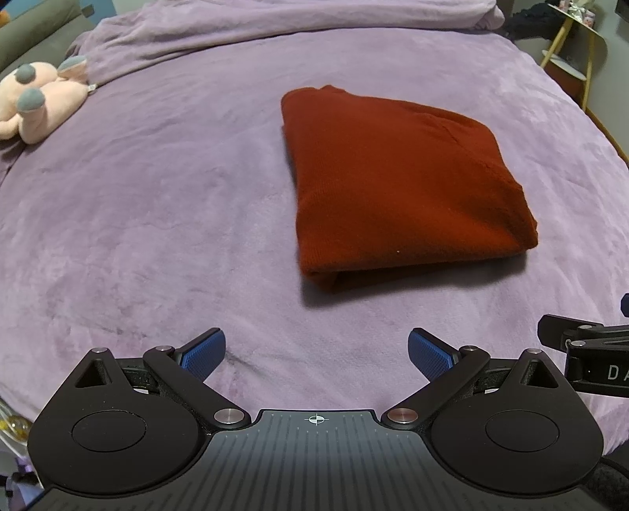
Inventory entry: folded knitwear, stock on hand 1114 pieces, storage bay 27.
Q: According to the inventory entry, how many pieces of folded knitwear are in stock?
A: 1114 pieces
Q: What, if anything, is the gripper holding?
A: Nothing; its jaws are empty.
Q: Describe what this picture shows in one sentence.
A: A black and gray gripper with two open jaws is above a bed with a soft lilac cover, where a folded rust-red cloth item lies and a plush toy sits near the upper left corner.
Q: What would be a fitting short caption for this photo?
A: Folded rust-red fabric on a lilac bed
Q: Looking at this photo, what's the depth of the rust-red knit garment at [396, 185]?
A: 0.229 m
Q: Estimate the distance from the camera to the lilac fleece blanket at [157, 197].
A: 0.327 m
